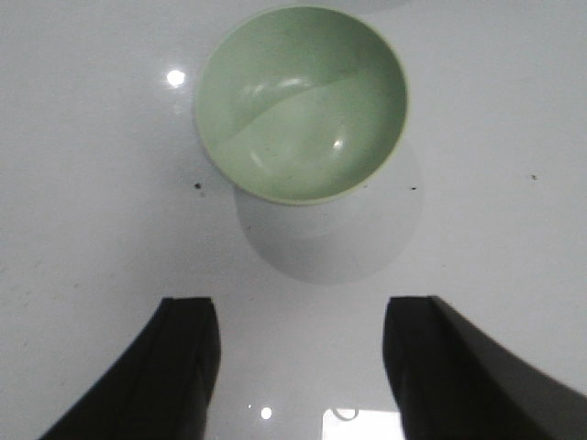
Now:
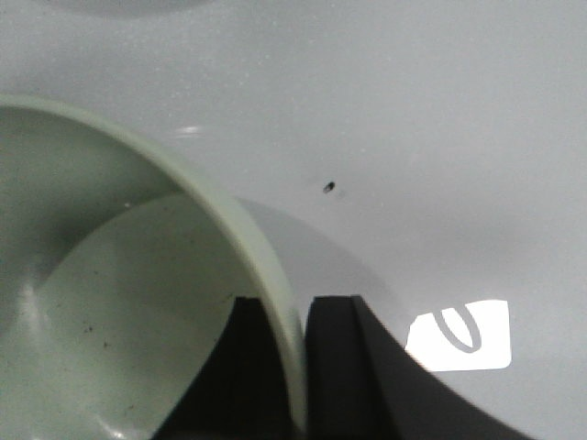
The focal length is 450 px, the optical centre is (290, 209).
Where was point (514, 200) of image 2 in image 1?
[478, 107]
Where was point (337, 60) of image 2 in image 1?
[410, 41]
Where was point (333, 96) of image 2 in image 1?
[407, 54]
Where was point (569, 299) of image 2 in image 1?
[500, 151]
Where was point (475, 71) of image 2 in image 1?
[466, 56]
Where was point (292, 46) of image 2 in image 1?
[392, 32]
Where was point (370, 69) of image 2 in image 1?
[423, 47]
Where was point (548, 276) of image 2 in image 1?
[491, 140]
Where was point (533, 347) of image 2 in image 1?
[483, 171]
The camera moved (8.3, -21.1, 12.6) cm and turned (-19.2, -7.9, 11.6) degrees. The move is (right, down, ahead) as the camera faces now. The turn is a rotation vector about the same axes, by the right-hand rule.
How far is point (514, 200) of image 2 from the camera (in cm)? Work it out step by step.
Match in image 1: (478, 107)
Lens distortion: small
Without the rotation = (478, 107) rotated by (19.2, 7.9, -11.6) degrees = (548, -143)
Shift in y = -143 − 200 = -343 px
Pixels from centre = -143 − 209 = -352 px
Depth = (focal length × move down − pixels from centre × move ahead) / shift = (450 × (-21.1) − (-352) × 12.6) / (-343) = (-9495 − (-4435.2)) / (-343) = -5059.8 / (-343) = 14.8 cm
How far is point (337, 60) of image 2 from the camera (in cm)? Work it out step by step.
Match in image 1: (410, 41)
Lens distortion: small
Without the rotation = (410, 41) rotated by (19.2, 7.9, -11.6) degrees = (451, -216)
Shift in y = -216 − 60 = -276 px
Pixels from centre = -216 − 209 = -425 px
Depth = (focal length × move down − pixels from centre × move ahead) / shift = (450 × (-21.1) − (-425) × 12.6) / (-276) = (-9495 − (-5355)) / (-276) = -4140 / (-276) = 15.0 cm
